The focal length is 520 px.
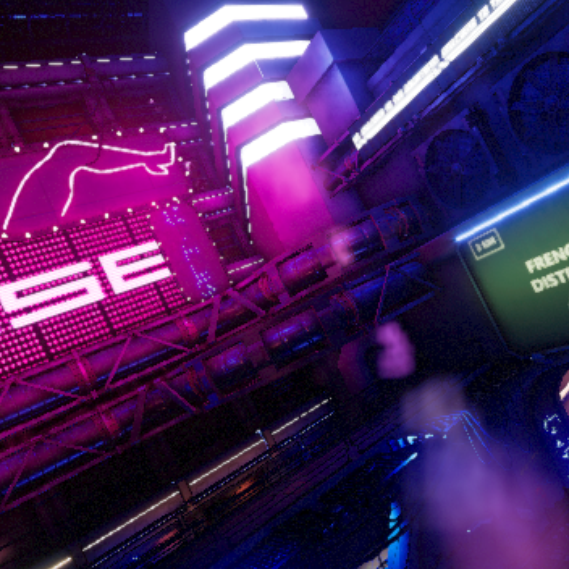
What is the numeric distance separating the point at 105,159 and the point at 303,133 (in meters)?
10.7

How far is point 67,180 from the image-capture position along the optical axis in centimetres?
2821

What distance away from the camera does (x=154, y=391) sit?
80.9 feet

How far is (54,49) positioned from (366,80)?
24.0 metres

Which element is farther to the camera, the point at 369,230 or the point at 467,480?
the point at 467,480

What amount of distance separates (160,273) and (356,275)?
34.2 ft

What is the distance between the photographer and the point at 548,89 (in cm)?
1846

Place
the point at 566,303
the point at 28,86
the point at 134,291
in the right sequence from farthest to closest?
the point at 28,86 > the point at 134,291 > the point at 566,303

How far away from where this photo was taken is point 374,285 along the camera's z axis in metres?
21.7

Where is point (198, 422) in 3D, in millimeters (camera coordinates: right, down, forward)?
(-4482, 7545, 29165)

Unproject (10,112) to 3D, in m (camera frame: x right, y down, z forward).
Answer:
(-14.16, -9.10, 30.15)

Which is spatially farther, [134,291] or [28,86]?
[28,86]

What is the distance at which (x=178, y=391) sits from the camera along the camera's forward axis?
23951 mm

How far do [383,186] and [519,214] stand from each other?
11.2m

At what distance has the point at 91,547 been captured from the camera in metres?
24.5

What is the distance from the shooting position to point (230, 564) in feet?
49.9

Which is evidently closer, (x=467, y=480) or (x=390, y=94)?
(x=390, y=94)

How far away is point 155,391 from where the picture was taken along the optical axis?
80.8ft

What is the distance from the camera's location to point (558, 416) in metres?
25.4

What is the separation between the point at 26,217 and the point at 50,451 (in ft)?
36.5

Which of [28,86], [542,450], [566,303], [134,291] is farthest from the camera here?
[28,86]

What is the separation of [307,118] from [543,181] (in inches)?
674

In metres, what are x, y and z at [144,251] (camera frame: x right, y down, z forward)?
(-7.09, -1.73, 28.72)
